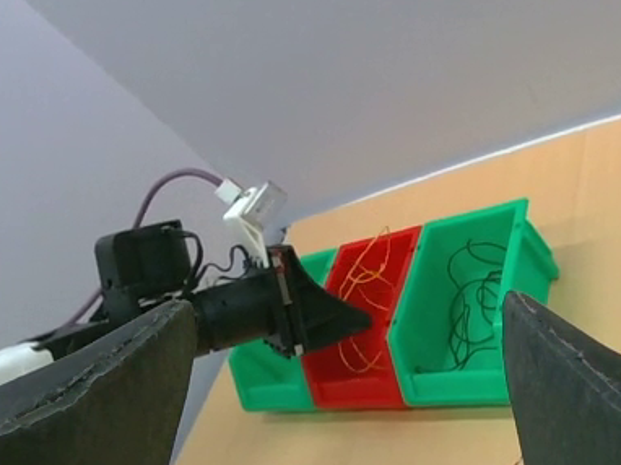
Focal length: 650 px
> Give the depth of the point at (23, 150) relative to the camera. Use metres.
Depth: 0.840 m.
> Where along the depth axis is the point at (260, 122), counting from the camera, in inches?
36.4 in.
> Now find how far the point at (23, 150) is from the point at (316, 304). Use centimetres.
About 47.2 cm, straight-line.
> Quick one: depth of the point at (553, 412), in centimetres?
Roughly 10.7 cm from the viewpoint.
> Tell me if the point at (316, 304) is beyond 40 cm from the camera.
yes
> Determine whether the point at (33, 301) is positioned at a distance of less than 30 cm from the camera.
no
